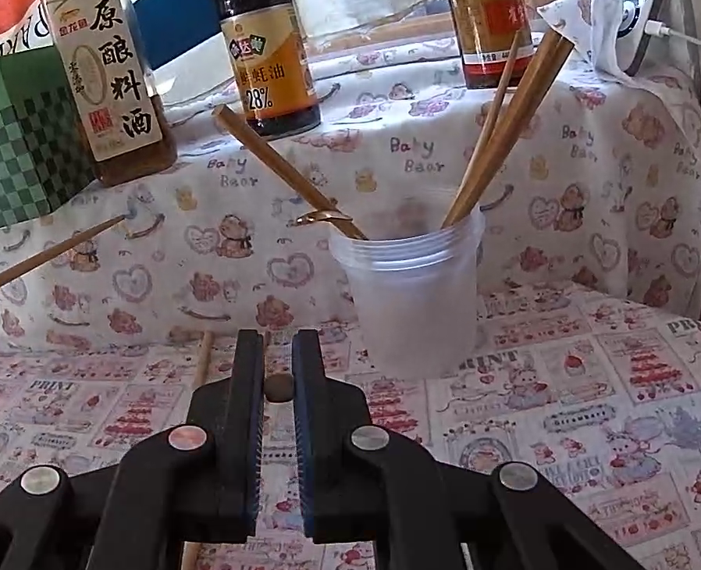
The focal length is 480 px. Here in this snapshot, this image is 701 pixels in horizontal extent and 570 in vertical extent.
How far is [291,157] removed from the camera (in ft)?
1.075

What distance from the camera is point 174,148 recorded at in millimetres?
359

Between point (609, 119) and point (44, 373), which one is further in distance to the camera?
point (44, 373)

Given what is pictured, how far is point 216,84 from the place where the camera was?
380mm

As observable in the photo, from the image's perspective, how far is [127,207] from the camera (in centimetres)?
34.0

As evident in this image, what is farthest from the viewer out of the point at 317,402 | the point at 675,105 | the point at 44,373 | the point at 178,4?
the point at 44,373

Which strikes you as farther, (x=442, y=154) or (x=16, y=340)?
(x=16, y=340)

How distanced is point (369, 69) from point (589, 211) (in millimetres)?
233

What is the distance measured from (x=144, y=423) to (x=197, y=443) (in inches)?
10.69

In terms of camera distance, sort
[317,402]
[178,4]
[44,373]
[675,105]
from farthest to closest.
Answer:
[44,373]
[178,4]
[675,105]
[317,402]

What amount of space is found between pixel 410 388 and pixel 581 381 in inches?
4.39

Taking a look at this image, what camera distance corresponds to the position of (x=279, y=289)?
1.243 ft

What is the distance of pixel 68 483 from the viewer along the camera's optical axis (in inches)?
2.58

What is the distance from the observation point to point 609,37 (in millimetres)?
306

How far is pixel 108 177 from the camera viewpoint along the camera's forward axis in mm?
343

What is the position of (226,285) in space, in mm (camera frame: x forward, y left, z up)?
(376, 99, -1)

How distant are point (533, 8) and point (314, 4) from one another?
23.9 cm

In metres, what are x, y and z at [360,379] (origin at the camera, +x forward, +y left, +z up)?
(0.324, -0.008, -0.065)

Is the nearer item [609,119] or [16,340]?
[609,119]

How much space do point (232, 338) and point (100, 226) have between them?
0.144 meters

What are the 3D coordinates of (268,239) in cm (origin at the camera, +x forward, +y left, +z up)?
(35.6, 6.1, 3.4)

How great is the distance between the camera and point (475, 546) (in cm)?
7.4

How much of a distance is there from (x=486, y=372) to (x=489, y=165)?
136mm
